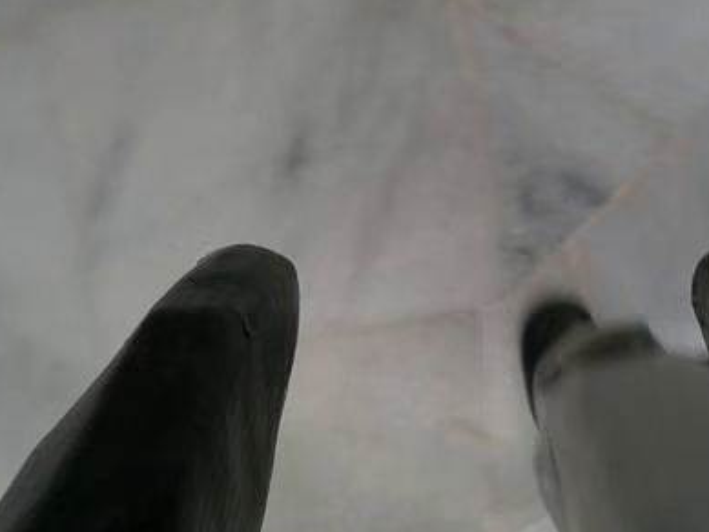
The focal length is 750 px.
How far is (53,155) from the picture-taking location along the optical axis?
0.683 meters

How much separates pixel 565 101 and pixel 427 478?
34.5cm

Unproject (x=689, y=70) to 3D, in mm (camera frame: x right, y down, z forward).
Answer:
(272, -160, 559)

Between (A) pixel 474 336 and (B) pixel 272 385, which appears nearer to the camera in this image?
(B) pixel 272 385

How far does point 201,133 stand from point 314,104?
0.103 metres

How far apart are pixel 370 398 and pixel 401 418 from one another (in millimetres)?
32

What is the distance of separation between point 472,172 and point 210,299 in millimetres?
546

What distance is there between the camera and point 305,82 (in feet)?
2.052

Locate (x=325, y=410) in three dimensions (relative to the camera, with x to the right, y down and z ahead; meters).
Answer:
(-0.024, 0.125, 0.657)

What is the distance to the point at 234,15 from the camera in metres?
0.630

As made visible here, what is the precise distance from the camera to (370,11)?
60.6 centimetres

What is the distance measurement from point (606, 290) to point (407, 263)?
169mm

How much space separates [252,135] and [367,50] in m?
0.123

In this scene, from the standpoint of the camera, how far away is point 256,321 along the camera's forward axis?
78mm

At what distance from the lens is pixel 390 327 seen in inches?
25.02

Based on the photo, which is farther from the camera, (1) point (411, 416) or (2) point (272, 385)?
(1) point (411, 416)

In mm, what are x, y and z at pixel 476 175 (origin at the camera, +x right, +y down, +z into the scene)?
(103, -76, 605)

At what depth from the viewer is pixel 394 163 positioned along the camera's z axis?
0.619 metres

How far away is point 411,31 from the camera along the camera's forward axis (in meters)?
0.602

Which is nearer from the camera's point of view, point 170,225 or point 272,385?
point 272,385

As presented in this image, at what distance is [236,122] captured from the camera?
2.108 ft
